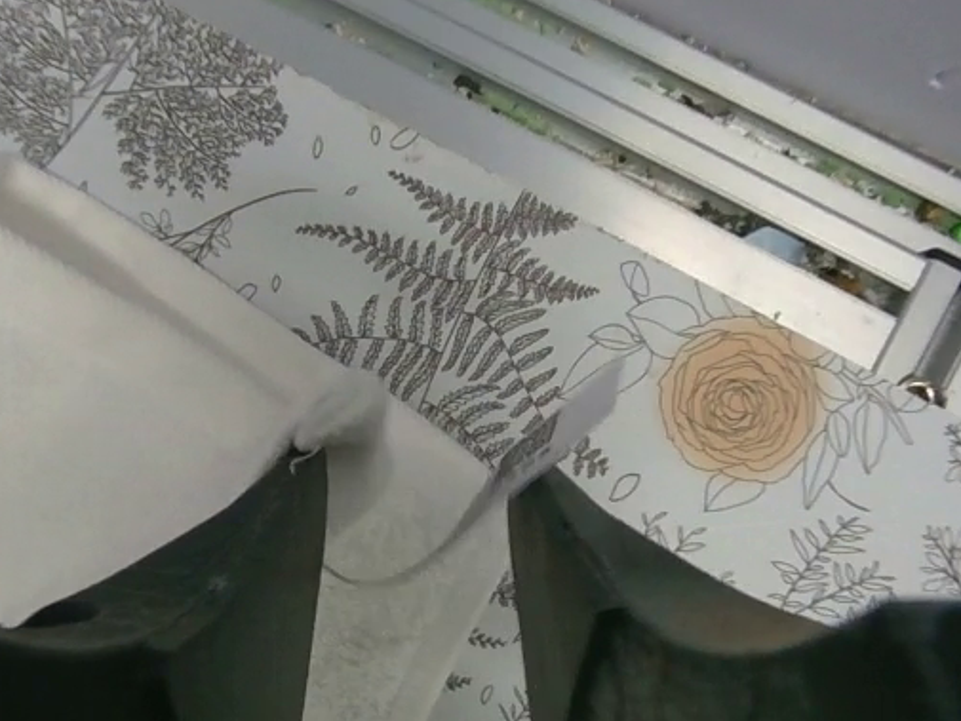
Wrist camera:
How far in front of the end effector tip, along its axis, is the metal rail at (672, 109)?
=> approximately 13.0 centimetres
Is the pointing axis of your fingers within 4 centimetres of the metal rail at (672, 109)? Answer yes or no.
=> no
